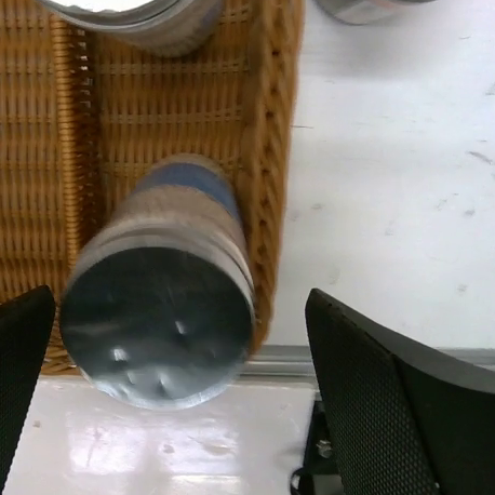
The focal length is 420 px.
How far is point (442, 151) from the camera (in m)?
0.257
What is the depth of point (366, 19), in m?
0.214
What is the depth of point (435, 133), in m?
0.253
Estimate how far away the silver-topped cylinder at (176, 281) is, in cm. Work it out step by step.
Real size ≈ 5.2 cm
Edge pixels: (70, 281), (252, 281)
Apparent size = 252 - 70 = 182 px
Depth = focal length · real size / apparent size = 420 · 5.2 / 182 = 12.0 cm
